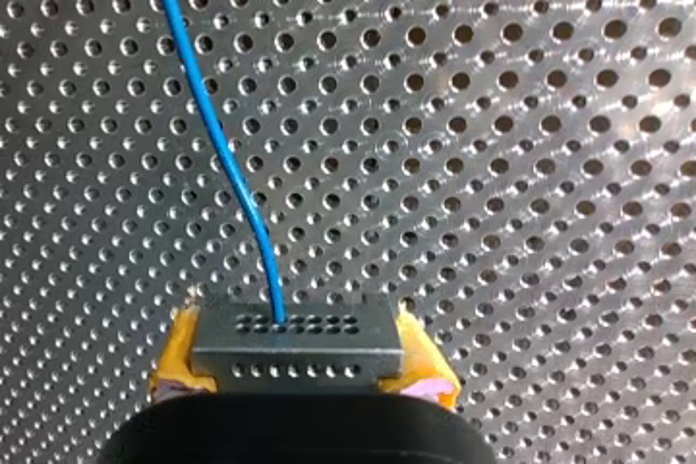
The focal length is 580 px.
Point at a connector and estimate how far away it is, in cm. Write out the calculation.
Position in the image: (296, 335)
Opposite edges: (194, 343), (399, 343)
Size in pixels = 399 − 194 = 205 px
Real size ≈ 4.0 cm
Distance = focal length × real size / size in pixels = 580 × 4.0 / 205 = 11.3 cm
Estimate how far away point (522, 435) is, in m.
0.342
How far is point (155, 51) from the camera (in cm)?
29.0
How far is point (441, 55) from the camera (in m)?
0.263
